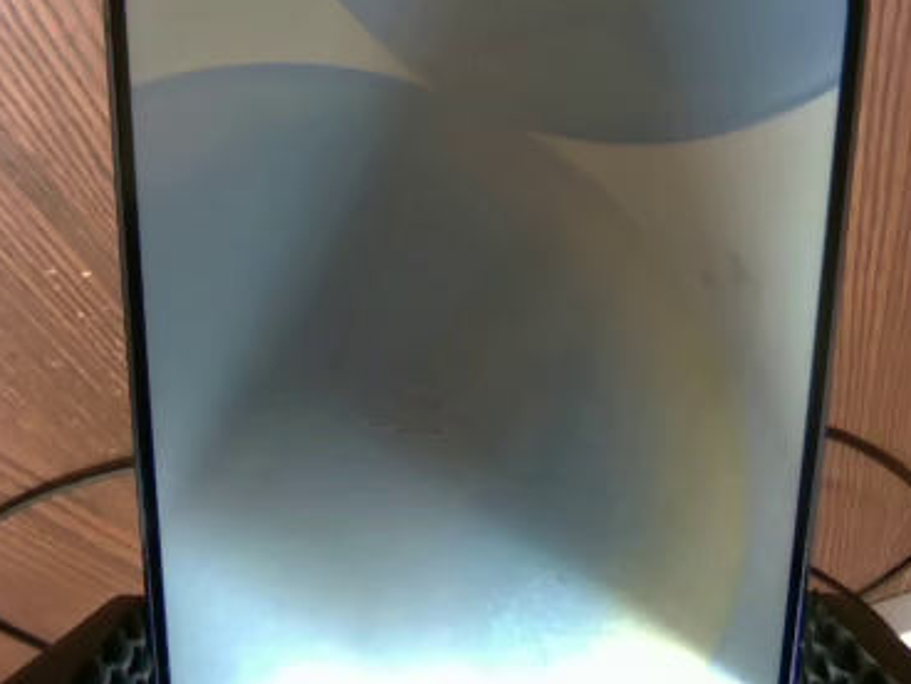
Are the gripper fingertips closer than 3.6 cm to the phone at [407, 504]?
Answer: Yes.
